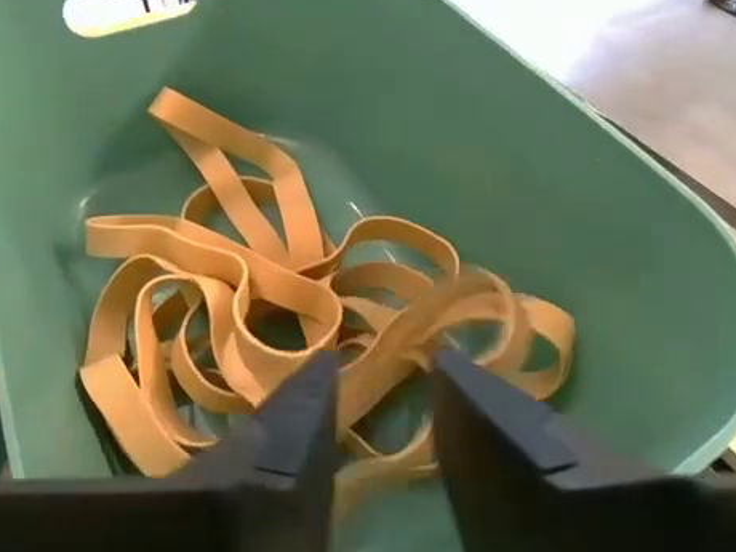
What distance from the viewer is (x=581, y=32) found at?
7.033 feet

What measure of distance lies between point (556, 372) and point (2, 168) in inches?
9.41

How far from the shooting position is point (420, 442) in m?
0.193

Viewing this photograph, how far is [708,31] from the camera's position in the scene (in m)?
2.166

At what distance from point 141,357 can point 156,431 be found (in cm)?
2.9

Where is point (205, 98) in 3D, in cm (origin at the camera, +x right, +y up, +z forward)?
(-9.0, 9.8, 28.2)

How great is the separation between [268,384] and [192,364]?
0.034 metres

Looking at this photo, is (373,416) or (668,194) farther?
(373,416)

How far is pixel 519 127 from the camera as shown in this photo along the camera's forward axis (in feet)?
0.589

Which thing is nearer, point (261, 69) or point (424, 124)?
point (424, 124)

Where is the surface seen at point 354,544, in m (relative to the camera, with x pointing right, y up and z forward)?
(-0.005, -0.097, 0.186)

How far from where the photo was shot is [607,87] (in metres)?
1.915

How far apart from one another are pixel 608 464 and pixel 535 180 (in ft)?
0.438

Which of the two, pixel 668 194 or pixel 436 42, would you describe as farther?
pixel 436 42

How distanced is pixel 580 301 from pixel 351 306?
3.44 inches

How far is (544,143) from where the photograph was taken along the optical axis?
17.1cm

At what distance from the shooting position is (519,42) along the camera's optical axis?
2.100 metres

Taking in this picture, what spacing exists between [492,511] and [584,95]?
81.69 inches

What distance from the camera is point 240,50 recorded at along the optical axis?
272 mm

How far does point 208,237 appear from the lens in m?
0.233

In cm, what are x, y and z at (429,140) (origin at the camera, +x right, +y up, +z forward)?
(2.6, 5.9, 22.7)

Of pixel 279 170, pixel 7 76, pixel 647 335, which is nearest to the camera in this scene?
pixel 647 335

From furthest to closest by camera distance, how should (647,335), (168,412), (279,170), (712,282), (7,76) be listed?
(279,170)
(7,76)
(168,412)
(647,335)
(712,282)
